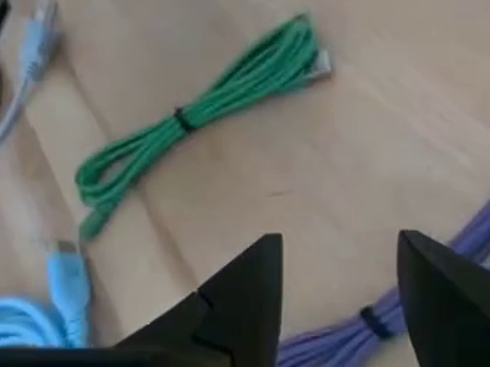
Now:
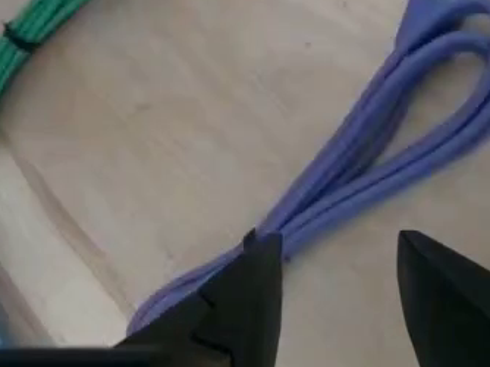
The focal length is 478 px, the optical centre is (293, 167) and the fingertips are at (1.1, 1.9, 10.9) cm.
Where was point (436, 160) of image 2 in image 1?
out of view
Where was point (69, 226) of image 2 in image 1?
[185, 278]
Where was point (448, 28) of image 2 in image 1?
out of view
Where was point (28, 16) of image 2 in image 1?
[198, 106]
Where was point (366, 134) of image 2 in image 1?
[476, 244]
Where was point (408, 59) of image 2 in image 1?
out of view
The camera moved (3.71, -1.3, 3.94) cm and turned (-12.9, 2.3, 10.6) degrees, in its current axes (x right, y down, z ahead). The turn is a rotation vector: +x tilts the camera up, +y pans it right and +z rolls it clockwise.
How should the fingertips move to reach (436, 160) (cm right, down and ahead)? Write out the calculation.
In image 1: out of view, so can't triangulate
Estimated depth ≈ 12.1 cm
Right of the camera = (x - centre x) × depth / focal length = (436 - 293) × 12.1 / 478 = 3.6 cm
Down from the camera = (y - centre y) × depth / focal length = (160 - 167) × 12.1 / 478 = -0.2 cm
From the fingertips = (right, down, depth) - fingertips = (3.6, -0.2, 12.1) - (1.1, 1.9, 10.9) = (2.5, -2.1, 1.2) cm
Between the fingers? no
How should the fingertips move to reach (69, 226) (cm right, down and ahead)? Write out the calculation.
In image 1: (185, 278)
Lens distortion: small
Corrected for the turn = (185, 278) rotated by (12.9, -2.3, -10.6) degrees = (180, 189)
Parallax in x = 180 - 69 = 111 px
Pixels from centre = 180 - 293 = -113 px
Depth = (focal length × move right - pixels from centre × move ahead) / parallax = (478 × 3.71 - (-113) × 3.94) / 111 = (1773.38 - (-445.22)) / 111 = 2218.6 / 111 = 20.0 cm
Right of the camera = (x - centre x) × depth / focal length = (69 - 293) × 20.0 / 478 = -9.4 cm
Down from the camera = (y - centre y) × depth / focal length = (226 - 167) × 20.0 / 478 = 2.5 cm
From the fingertips = (right, down, depth) - fingertips = (-9.4, 2.5, 20.0) - (1.1, 1.9, 10.9) = (-10.5, 0.6, 9.1) cm
Between the fingers? no
